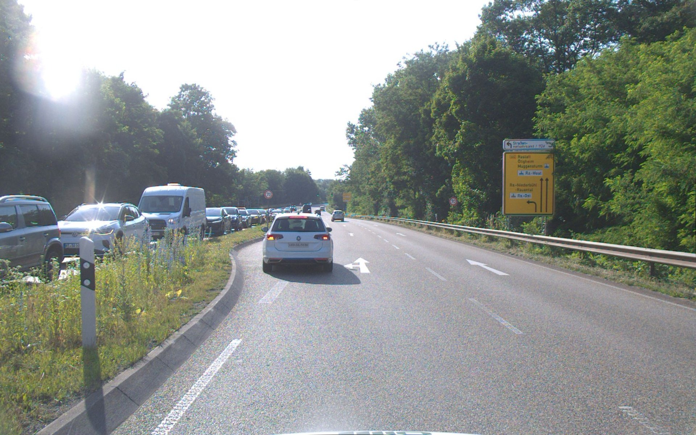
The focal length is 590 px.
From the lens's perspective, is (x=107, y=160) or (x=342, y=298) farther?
(x=107, y=160)

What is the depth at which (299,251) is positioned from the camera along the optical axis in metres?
13.5

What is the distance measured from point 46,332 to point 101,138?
41.3 m

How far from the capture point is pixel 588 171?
27096 millimetres

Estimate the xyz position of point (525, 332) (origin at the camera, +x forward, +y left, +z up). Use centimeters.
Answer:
(764, -225, -147)

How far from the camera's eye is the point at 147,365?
205 inches

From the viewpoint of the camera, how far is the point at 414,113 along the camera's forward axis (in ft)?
195

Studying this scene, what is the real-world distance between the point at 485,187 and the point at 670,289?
30.8m

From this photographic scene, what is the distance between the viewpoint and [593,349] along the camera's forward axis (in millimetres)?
6666

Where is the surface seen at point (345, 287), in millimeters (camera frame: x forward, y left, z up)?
(11945, 163, -1423)

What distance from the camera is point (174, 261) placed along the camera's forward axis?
36.5ft

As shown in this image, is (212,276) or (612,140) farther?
(612,140)

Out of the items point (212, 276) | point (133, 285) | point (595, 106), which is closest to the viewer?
point (133, 285)

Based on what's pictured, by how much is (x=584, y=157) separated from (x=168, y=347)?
25012mm

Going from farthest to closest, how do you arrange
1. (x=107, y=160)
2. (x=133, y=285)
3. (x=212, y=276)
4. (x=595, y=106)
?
(x=107, y=160) > (x=595, y=106) > (x=212, y=276) > (x=133, y=285)

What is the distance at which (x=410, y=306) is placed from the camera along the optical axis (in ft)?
31.5

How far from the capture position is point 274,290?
1132 cm

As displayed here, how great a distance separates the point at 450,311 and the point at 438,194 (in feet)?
133

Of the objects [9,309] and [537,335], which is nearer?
[9,309]

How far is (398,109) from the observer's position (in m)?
60.5

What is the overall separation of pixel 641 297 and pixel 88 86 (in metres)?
42.4

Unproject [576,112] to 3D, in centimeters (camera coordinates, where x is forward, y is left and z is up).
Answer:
(2592, -988, 428)

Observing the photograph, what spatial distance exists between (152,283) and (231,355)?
4.01 metres
